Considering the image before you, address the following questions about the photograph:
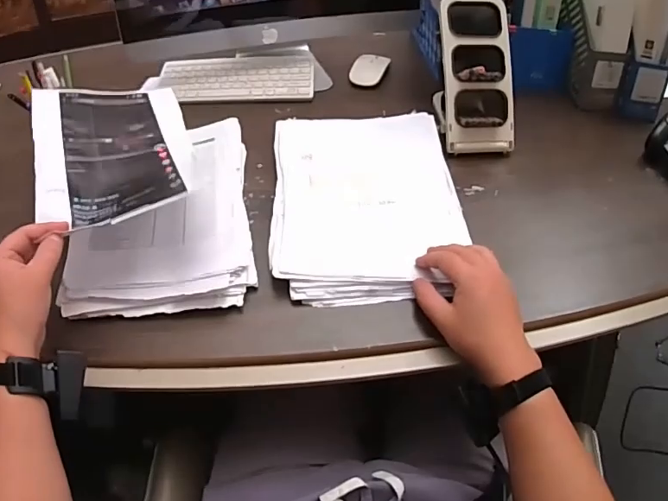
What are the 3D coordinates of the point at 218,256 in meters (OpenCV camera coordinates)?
(-0.130, 0.008, 0.593)

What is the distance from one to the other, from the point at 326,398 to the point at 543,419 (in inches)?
15.96

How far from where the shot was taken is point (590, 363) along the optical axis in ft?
3.062

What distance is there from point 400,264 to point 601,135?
20.33 inches

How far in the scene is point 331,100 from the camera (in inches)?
33.56

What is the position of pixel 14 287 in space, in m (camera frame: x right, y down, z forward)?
(-0.298, 0.043, 0.439)

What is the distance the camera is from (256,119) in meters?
0.810

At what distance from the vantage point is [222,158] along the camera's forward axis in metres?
0.714

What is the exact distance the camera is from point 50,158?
1.806 ft

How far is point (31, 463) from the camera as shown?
381mm

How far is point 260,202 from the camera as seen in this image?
695 mm

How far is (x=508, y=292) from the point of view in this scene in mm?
540

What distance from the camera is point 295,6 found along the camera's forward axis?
1280 millimetres

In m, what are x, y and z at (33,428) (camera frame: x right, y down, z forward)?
(-0.259, 0.170, 0.406)
